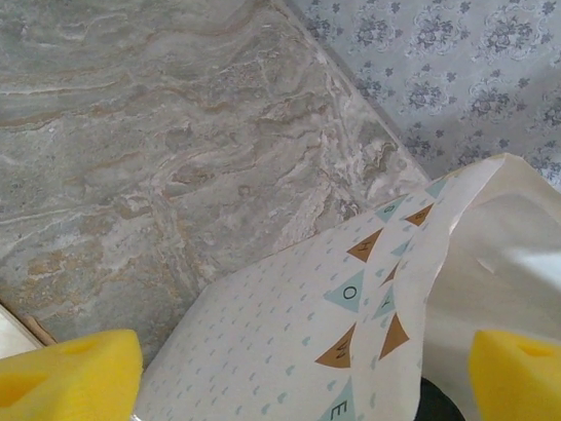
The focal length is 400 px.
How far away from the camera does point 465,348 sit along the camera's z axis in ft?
0.72

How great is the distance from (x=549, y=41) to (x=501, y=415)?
1.618 ft

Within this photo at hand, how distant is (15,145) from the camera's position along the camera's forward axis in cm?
31.0

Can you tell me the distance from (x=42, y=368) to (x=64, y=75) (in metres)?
0.34

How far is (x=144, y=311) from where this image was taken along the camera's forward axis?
317 millimetres

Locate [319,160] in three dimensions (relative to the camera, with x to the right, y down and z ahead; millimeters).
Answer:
(44, -57, 458)

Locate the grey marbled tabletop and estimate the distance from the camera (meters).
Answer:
(120,107), 0.362 meters

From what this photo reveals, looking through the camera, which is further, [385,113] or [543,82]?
[385,113]

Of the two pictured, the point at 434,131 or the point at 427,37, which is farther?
the point at 434,131

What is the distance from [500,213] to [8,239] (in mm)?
308

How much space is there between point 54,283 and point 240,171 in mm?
186

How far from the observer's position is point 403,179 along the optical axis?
52.0 cm

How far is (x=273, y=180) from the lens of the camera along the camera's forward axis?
0.42 meters

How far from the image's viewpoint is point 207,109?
1.331ft

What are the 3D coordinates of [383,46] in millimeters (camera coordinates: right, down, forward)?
(143, -228, 547)

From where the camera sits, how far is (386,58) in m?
0.56

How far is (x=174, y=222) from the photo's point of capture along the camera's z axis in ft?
1.15

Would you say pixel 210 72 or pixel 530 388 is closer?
pixel 530 388
